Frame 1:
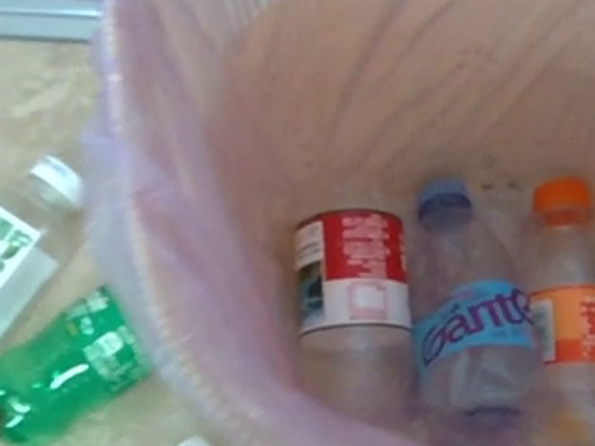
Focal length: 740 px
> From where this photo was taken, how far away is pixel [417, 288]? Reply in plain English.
The distance from the camera to pixel [417, 288] is 0.438 m.
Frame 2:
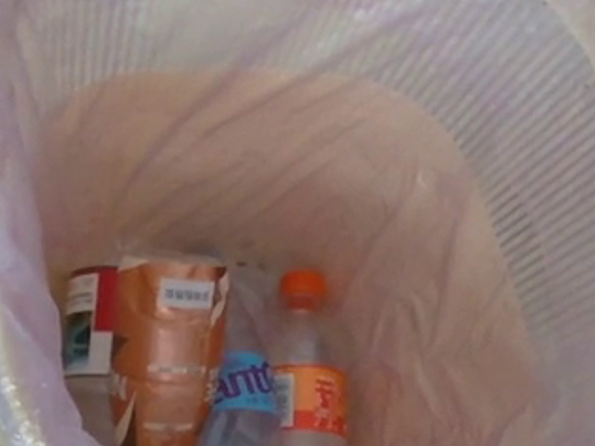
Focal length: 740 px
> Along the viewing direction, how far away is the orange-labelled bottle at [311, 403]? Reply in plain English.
The orange-labelled bottle at [311, 403] appears at a camera distance of 0.441 m.
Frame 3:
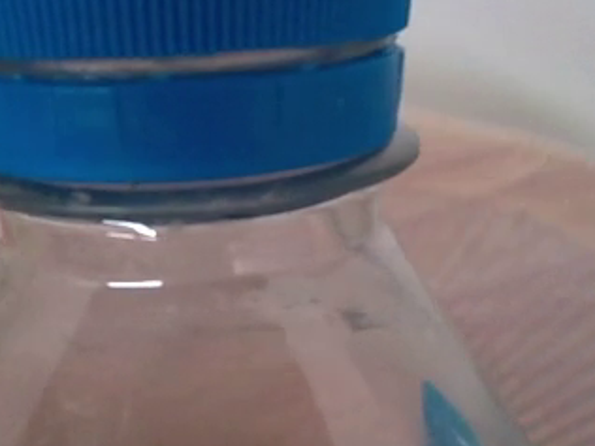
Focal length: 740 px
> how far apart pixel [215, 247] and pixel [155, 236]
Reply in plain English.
The real-world distance between pixel [215, 247] and pixel [155, 236] is approximately 0.006 m.
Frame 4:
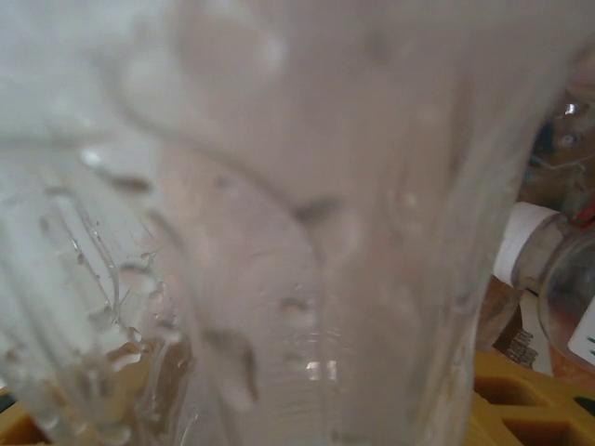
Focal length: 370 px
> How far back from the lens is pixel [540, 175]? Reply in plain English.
The z-distance from the camera to pixel [540, 175] is 0.182 m.
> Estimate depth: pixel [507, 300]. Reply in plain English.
In camera coordinates, pixel [507, 300] has a depth of 0.189 m.
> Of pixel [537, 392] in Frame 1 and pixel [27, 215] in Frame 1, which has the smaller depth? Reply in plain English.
Between pixel [537, 392] in Frame 1 and pixel [27, 215] in Frame 1, the one more in the foreground is pixel [537, 392] in Frame 1.
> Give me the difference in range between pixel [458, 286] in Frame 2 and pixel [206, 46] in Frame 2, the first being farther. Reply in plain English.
The offset in depth of pixel [458, 286] in Frame 2 relative to pixel [206, 46] in Frame 2 is 0.081 m.
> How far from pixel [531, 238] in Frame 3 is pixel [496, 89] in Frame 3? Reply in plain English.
The straight-line distance between pixel [496, 89] in Frame 3 and pixel [531, 238] in Frame 3 is 0.208 m.
